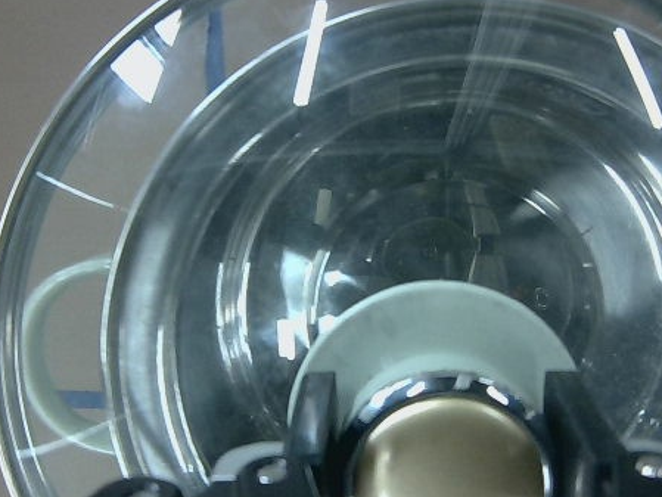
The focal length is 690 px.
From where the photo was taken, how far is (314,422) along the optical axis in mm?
134

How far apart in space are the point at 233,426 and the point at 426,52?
0.462ft

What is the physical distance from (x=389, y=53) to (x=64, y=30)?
0.220m

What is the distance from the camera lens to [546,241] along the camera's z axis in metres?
0.216

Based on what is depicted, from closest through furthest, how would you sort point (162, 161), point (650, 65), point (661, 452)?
point (661, 452) < point (650, 65) < point (162, 161)

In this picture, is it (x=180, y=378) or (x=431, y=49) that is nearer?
(x=431, y=49)

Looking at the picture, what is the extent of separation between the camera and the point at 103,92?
0.188 metres

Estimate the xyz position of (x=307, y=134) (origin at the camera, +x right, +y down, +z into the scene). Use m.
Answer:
(-0.007, -0.035, 0.212)

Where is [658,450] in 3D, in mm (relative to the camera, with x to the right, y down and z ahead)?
(55, 34, 111)

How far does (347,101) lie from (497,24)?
0.159 ft

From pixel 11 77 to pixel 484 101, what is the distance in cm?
26.0

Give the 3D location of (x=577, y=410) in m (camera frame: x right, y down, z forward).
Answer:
(0.047, 0.031, 0.128)

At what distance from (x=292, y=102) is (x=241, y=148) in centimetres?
2.2

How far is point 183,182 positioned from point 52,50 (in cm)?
18.3

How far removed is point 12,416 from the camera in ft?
0.650

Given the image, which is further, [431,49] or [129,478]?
[431,49]

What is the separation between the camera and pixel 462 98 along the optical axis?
8.02 inches

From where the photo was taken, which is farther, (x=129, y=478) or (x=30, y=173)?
(x=30, y=173)

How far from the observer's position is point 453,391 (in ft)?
0.439

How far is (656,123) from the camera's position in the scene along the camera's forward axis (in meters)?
0.190

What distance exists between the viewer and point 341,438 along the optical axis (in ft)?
0.411

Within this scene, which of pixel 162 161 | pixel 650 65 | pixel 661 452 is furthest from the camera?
pixel 162 161

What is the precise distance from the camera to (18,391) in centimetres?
20.0
